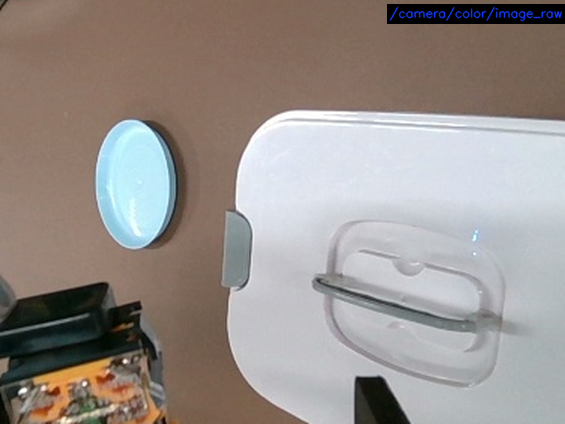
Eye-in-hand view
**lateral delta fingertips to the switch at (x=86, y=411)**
left 23 mm

